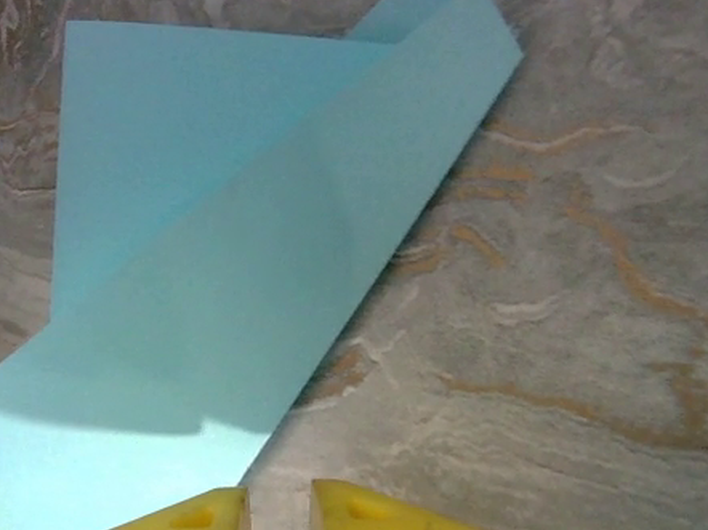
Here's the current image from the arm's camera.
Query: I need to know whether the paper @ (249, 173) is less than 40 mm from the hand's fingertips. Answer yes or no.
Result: No.
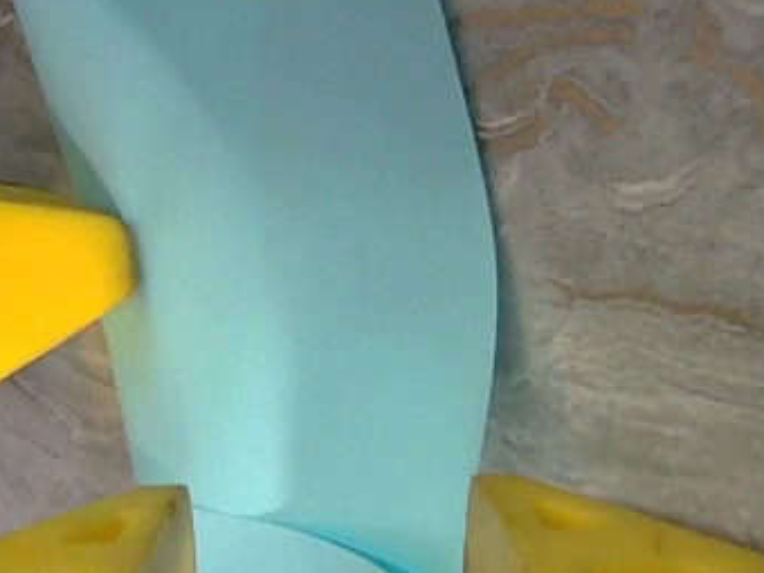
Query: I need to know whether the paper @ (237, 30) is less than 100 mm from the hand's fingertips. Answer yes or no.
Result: Yes.
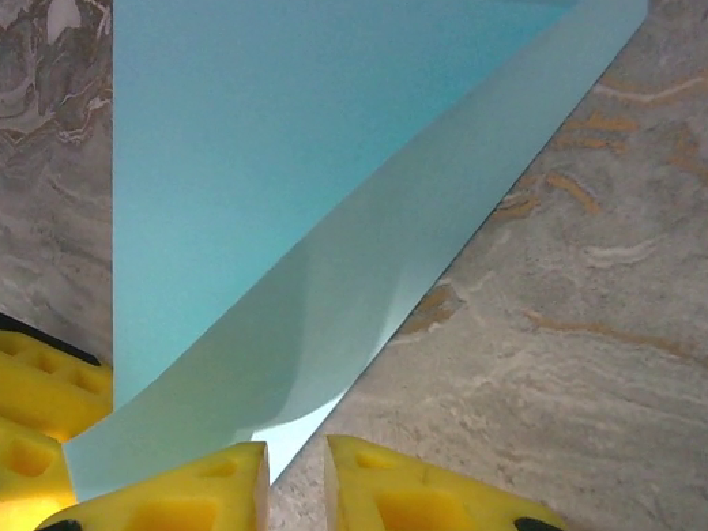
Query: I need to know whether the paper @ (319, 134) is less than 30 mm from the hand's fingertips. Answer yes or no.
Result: No.
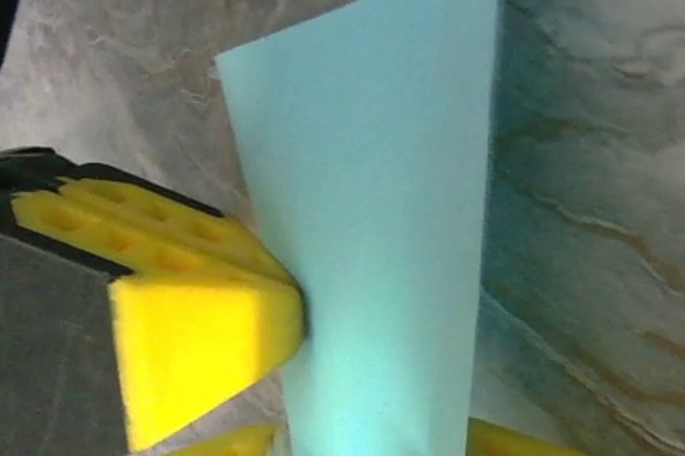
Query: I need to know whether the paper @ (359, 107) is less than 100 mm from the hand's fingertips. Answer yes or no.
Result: Yes.
